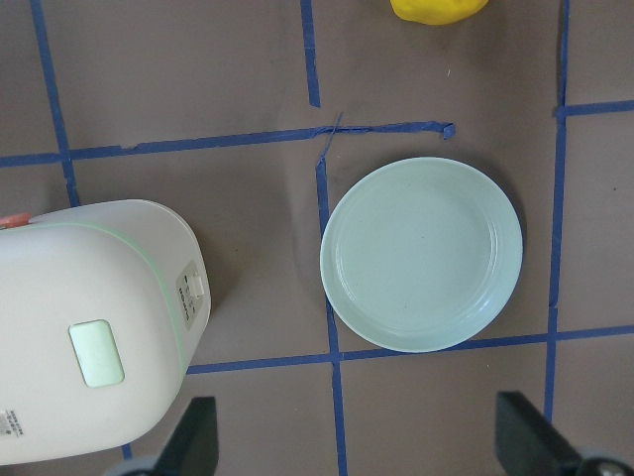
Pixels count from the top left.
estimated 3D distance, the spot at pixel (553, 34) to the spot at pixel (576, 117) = 8.2 centimetres
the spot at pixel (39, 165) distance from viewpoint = 44.7 centimetres
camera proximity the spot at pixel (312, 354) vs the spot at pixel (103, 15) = The spot at pixel (103, 15)
